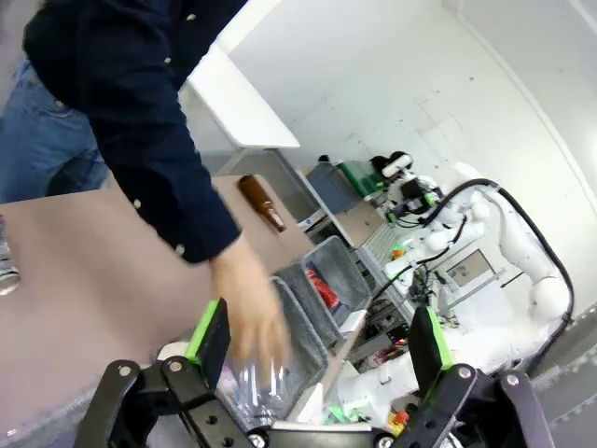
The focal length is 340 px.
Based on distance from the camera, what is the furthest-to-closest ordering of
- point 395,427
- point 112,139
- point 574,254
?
point 574,254 → point 395,427 → point 112,139

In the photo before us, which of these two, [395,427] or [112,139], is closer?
[112,139]

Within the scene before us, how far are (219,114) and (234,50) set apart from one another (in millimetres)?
913

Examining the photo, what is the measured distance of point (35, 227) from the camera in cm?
41.9

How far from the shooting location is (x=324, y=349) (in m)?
0.658

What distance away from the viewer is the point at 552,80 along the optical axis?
6.752 feet

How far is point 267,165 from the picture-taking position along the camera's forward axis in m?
3.334

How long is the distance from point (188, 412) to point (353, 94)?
3541mm

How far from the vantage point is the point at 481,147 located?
2912mm

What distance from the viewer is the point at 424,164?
3.179m

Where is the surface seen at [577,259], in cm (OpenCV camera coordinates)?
(297.8, 32.0, 271.7)

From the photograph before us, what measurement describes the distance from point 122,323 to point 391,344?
1.863 metres

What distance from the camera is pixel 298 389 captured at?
62.5 centimetres

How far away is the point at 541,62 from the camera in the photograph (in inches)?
79.72

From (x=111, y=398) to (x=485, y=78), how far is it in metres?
3.568

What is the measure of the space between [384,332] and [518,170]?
218.2cm

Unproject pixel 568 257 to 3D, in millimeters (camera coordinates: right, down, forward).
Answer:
(2856, 297, 2760)

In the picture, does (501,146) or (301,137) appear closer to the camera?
(501,146)

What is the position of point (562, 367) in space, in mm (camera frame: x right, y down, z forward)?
(2731, 1426, 2510)

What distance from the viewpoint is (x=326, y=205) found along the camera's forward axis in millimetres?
1896

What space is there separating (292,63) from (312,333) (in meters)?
2.246

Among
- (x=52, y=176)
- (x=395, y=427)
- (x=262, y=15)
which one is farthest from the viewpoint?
(x=262, y=15)

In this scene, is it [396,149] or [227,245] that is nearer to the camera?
[227,245]
